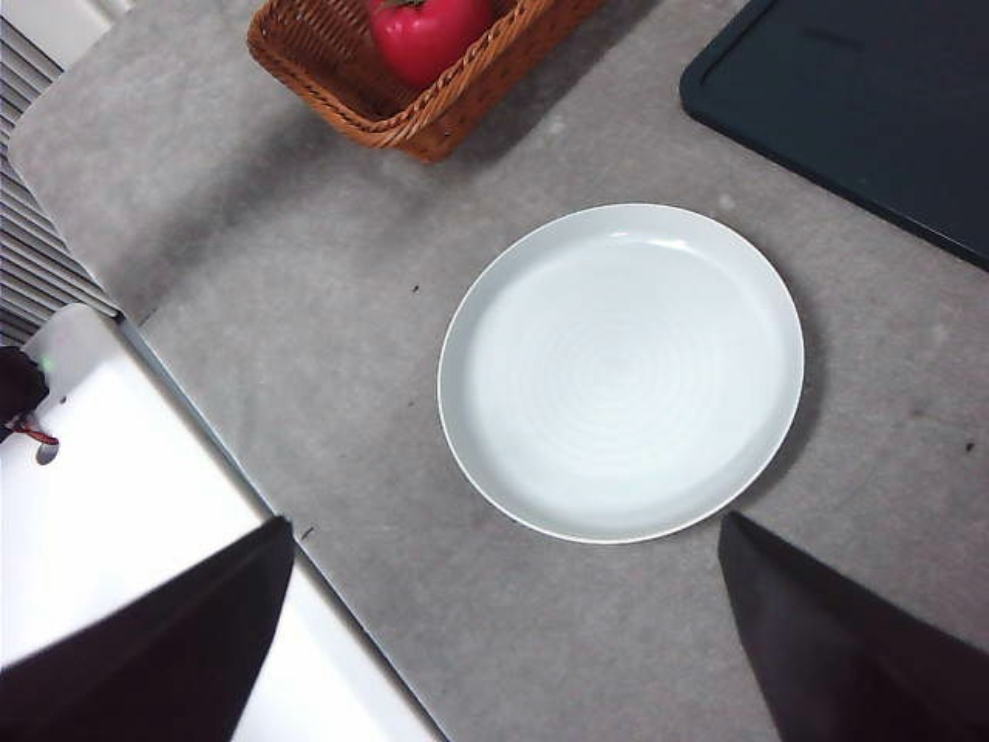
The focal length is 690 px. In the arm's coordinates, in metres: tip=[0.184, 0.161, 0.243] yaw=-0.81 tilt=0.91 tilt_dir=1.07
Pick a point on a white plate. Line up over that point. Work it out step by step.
White plate: pixel (621, 373)
Spot straight below the gripper: (681, 657)
Error right in the image: about -0.015 m
Error up in the image: about 0.135 m
Image right, in the arm's axes = (cos(yaw), sin(yaw)) = (cos(-0.81), sin(-0.81)) = (0.689, -0.724)
Image up, in the arm's axes = (-sin(yaw), cos(yaw)) = (0.724, 0.689)
Move = error right * image right + error up * image up = -0.015 * (0.689, -0.724) + 0.135 * (0.724, 0.689) = (0.087, 0.104) m
Target = tip + move = (0.184, 0.161) + (0.087, 0.104) = (0.271, 0.265) m
Length of the move = sqrt(0.087^2 + 0.104^2) = 0.136 m
Lined up before the move (within 0.02 m)? 0.136 >= 0.02, so no
